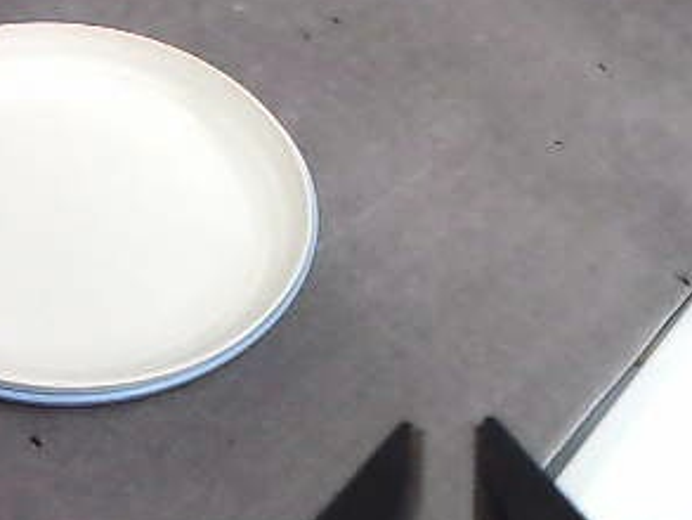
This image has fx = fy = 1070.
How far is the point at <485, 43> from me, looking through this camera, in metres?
0.632 metres

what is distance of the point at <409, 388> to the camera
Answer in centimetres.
47.8 centimetres

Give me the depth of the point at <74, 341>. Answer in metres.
0.459 metres

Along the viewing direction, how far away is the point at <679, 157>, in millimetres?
603 millimetres

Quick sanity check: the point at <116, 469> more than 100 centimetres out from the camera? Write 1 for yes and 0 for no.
0

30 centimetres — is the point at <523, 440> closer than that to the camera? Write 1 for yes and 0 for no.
0

